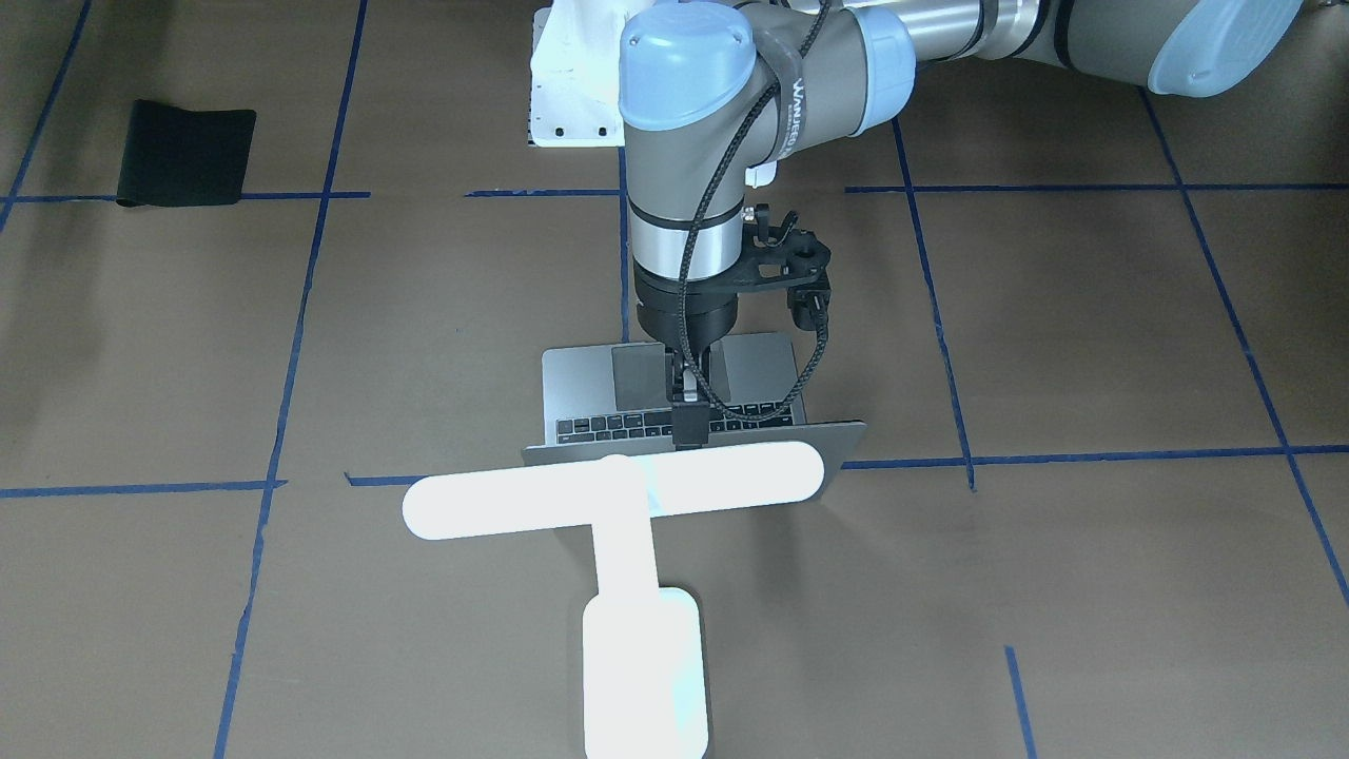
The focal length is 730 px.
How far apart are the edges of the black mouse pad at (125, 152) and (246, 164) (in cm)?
14.5
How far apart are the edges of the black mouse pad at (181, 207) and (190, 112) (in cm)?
15.3
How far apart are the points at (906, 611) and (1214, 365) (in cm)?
53.3
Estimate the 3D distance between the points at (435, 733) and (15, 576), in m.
0.47
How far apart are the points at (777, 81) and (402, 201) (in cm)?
69.7
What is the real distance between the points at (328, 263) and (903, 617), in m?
0.81
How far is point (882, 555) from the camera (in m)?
0.81
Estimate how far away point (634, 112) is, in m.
0.41
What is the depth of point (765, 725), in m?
0.73
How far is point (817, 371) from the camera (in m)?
0.91
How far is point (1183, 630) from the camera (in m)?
0.79
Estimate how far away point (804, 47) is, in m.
0.43
